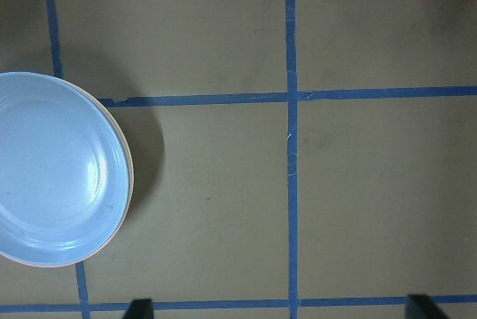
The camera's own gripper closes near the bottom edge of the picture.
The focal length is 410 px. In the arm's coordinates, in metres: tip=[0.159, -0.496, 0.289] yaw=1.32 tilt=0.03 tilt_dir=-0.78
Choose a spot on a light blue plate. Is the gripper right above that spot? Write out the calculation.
Light blue plate: pixel (46, 163)
Spot straight below the gripper: (261, 173)
Error right in the image ≈ -0.233 m
Error up in the image ≈ 0.017 m
Image right, in the arm's axes = (cos(yaw), sin(yaw)) = (cos(1.32), sin(1.32)) = (0.248, 0.969)
Image up, in the arm's axes = (-sin(yaw), cos(yaw)) = (-0.969, 0.248)
Move = error right * image right + error up * image up = -0.233 * (0.248, 0.969) + 0.017 * (-0.969, 0.248) = (-0.074, -0.222) m
Target = tip + move = (0.159, -0.496) + (-0.074, -0.222) = (0.085, -0.718) m
Distance to move = sqrt((-0.074)^2 + (-0.222)^2) = 0.234 m
Lined up (within 0.02 m)? 0.234 >= 0.02, so no
